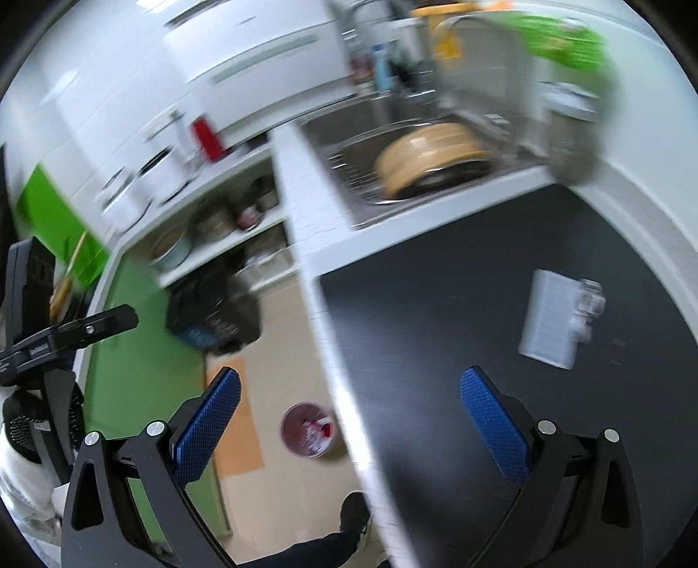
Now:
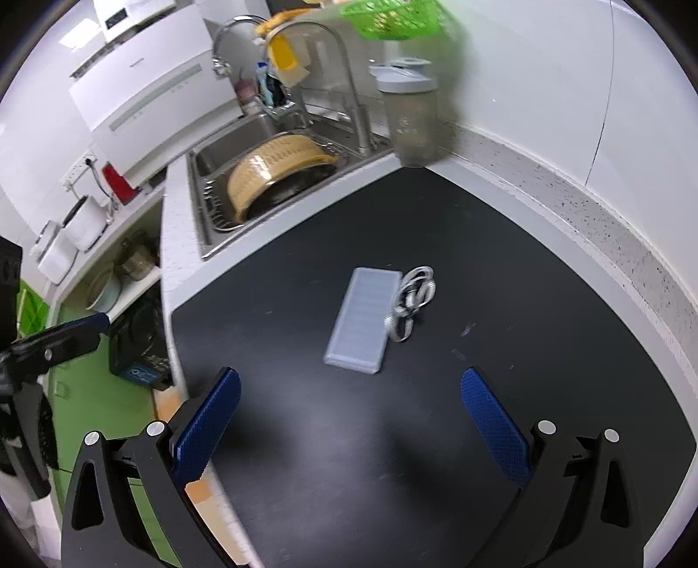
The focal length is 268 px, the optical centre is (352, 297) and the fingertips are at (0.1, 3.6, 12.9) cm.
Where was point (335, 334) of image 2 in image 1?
[527, 327]
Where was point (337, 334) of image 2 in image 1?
[528, 327]
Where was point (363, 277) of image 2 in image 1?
[547, 279]
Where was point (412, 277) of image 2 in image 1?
[583, 287]
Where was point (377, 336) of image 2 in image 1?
[559, 334]
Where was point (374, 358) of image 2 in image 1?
[557, 353]
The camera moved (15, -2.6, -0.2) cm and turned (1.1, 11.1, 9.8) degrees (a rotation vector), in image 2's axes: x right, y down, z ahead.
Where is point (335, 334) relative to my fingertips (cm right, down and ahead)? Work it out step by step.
In image 1: (527, 327)
Lens distortion: too large to triangulate
Depth ≈ 25.4 cm
Right of the camera = (x − centre x) × depth ÷ focal length = (335 − 352) × 25.4 ÷ 268 = -1.6 cm
Down from the camera = (y − centre y) × depth ÷ focal length = (334 − 297) × 25.4 ÷ 268 = 3.5 cm
From the fingertips = (right, down, depth) − fingertips = (-1.6, 3.5, 25.4) − (0.1, 3.6, 12.9) = (-1.7, -0.1, 12.5) cm
Between the fingers? no
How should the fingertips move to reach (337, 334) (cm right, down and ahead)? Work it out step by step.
In image 1: (528, 327)
Lens distortion: too large to triangulate
Depth ≈ 25.4 cm
Right of the camera = (x − centre x) × depth ÷ focal length = (337 − 352) × 25.4 ÷ 268 = -1.4 cm
Down from the camera = (y − centre y) × depth ÷ focal length = (334 − 297) × 25.4 ÷ 268 = 3.5 cm
From the fingertips = (right, down, depth) − fingertips = (-1.4, 3.5, 25.4) − (0.1, 3.6, 12.9) = (-1.5, -0.1, 12.5) cm
Between the fingers? no
